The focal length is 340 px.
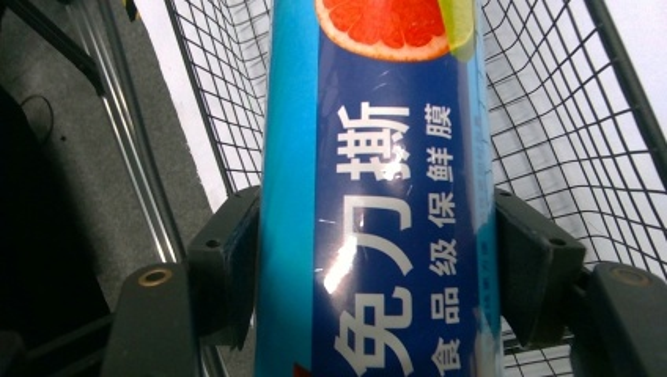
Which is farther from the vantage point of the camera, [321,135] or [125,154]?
[125,154]

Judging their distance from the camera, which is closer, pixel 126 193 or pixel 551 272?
pixel 551 272

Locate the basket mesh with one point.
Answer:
[567, 142]

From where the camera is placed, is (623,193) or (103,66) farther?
(103,66)

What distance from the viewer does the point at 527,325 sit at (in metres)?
0.074

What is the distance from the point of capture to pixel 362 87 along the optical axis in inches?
2.70

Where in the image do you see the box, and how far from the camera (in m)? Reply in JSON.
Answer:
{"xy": [378, 204], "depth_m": 0.065}

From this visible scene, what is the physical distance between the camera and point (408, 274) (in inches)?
2.51

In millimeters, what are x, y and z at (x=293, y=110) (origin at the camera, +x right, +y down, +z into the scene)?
(-9, -17, 72)

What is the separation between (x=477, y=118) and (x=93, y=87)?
136.3cm

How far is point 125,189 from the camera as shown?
108.1cm

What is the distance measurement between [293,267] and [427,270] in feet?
0.085

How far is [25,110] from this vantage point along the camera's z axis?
4.003 feet

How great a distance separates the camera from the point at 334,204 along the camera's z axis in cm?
6.6

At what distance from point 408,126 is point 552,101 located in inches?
6.34

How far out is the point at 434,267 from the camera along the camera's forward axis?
0.065 meters

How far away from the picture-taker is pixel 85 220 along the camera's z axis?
1138mm

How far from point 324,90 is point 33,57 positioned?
1612mm

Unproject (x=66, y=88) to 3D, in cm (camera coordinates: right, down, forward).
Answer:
(-91.0, -34.2, 115.4)
